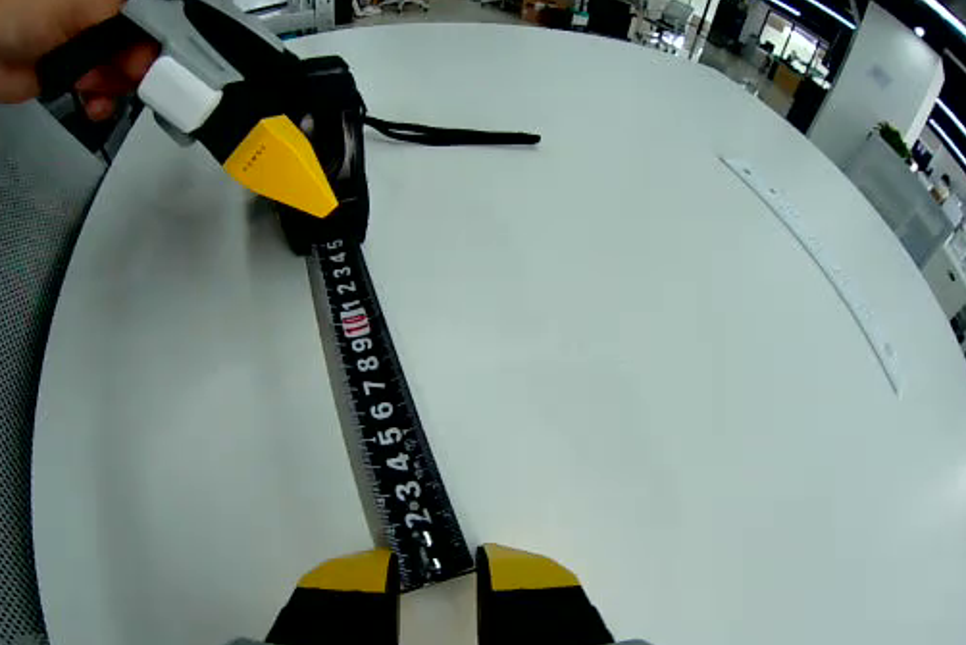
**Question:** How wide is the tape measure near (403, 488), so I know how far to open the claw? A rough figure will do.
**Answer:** 26 mm.

